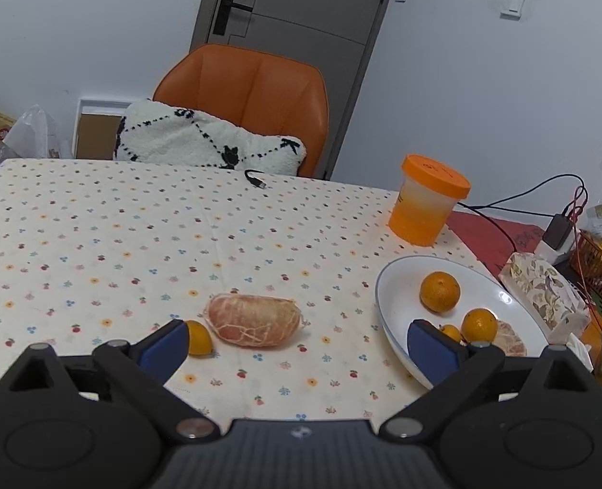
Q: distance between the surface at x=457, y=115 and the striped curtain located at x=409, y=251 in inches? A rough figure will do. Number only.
Can't see any striped curtain.

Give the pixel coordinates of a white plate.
x=400, y=302

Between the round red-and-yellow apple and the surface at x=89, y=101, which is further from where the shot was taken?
Not found.

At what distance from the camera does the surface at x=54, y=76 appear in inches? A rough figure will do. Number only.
47

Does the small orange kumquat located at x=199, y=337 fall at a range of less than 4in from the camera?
No.

